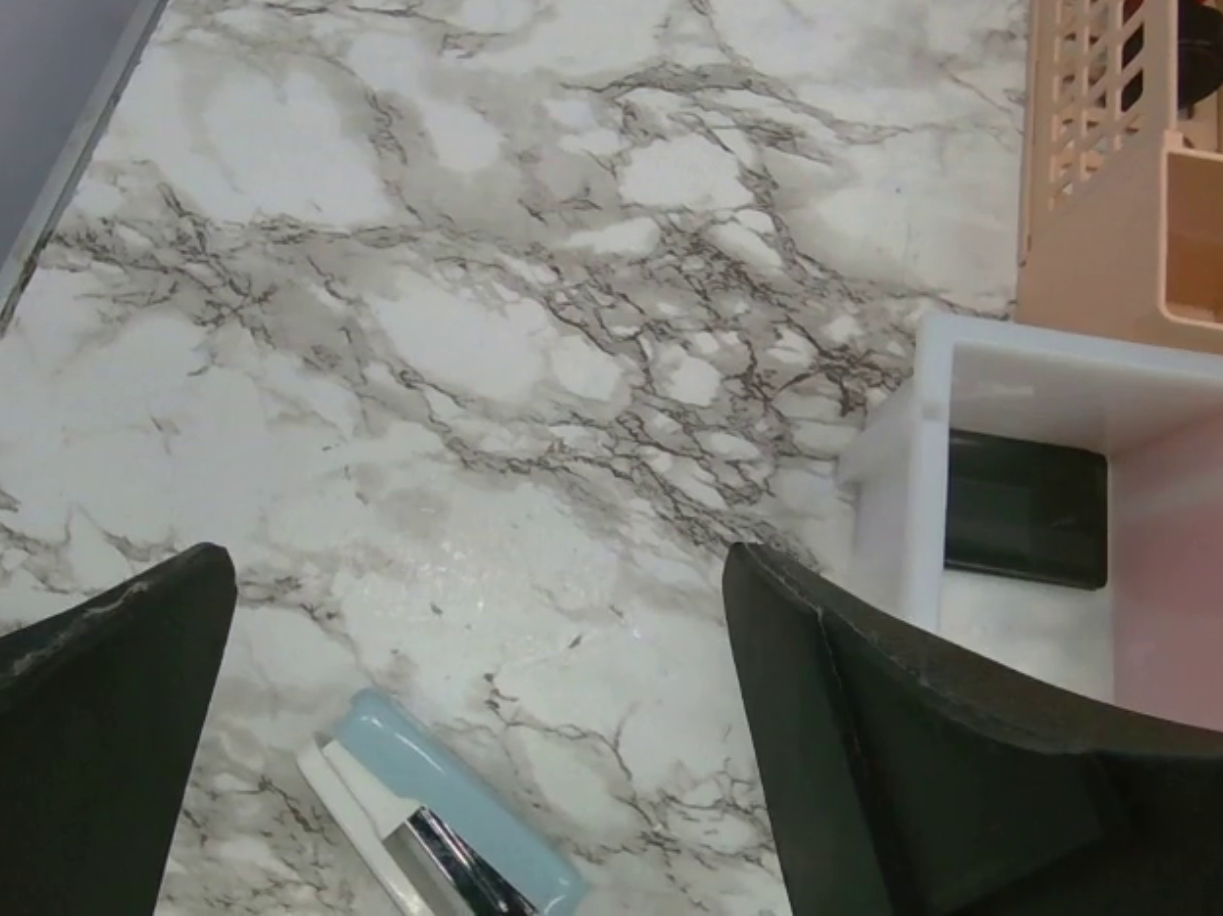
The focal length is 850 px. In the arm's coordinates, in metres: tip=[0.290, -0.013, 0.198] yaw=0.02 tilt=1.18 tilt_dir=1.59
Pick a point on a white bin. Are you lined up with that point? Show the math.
White bin: at (1186, 642)
Where the gripper would land, going straight down: (504, 652)
Gap right in the picture ≈ 0.231 m
Gap up in the picture ≈ -0.004 m
Picture right, in the arm's axes = (cos(yaw), sin(yaw)) = (cos(0.02), sin(0.02)) = (1.000, 0.020)
Picture up, in the arm's axes = (-sin(yaw), cos(yaw)) = (-0.020, 1.000)
Move = gap right × picture right + gap up × picture up = 0.231 × (1.000, 0.020) + (-0.004) × (-0.020, 1.000) = (0.231, 0.001) m
Target = tip + move = (0.290, -0.013) + (0.231, 0.001) = (0.521, -0.012) m
Distance to move = √(0.231² + 0.001²) = 0.231 m
Lined up (within 0.02 m)? 0.231 ≥ 0.02, so no
